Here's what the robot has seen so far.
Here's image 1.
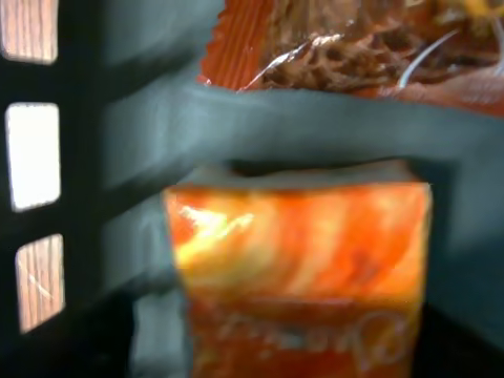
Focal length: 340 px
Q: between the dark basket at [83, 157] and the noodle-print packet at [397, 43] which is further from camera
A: The dark basket.
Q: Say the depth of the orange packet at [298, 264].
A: 69 millimetres.
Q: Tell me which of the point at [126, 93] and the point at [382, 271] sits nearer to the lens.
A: The point at [382, 271].
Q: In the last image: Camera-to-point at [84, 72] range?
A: 90 millimetres.
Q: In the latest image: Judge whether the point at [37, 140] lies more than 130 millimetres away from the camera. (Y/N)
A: N.
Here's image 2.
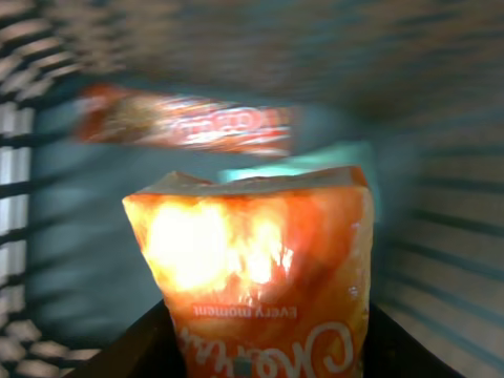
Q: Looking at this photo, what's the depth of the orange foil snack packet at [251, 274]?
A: 64 millimetres.
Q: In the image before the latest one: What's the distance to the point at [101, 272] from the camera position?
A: 110 millimetres.
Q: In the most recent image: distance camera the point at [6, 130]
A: 246 millimetres.
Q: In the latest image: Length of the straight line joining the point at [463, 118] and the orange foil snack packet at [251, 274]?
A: 294 millimetres.
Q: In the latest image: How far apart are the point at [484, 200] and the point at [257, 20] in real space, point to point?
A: 243 millimetres.
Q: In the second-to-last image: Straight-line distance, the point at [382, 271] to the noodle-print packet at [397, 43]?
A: 45 millimetres.
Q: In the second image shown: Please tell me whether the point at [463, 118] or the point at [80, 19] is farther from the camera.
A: The point at [463, 118].
